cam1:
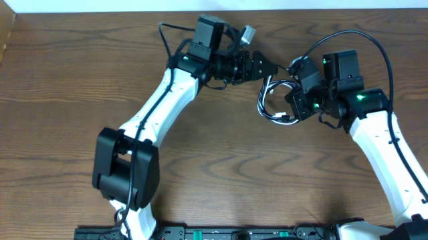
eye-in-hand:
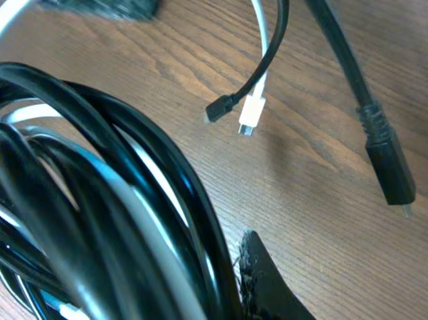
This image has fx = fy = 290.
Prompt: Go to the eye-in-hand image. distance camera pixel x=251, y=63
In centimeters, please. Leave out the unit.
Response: 28.1

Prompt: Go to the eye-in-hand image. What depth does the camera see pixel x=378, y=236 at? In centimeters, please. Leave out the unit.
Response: 23.7

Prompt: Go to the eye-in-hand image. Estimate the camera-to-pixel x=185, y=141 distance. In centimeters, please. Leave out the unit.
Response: 28.7

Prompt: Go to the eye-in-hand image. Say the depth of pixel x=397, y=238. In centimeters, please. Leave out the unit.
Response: 23.3

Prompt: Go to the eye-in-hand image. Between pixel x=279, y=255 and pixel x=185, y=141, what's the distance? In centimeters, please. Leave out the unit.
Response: 13.9

